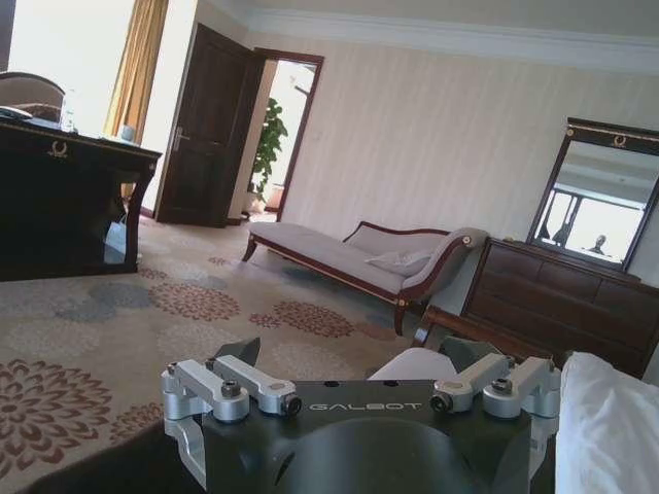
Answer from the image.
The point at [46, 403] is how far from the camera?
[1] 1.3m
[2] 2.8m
1
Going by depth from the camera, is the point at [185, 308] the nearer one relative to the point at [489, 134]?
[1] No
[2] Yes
2
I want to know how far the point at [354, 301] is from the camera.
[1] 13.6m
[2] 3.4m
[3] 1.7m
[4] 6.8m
2
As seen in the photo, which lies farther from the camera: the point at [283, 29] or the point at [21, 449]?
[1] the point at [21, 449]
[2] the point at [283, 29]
2
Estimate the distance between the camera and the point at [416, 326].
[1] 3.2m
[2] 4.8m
1
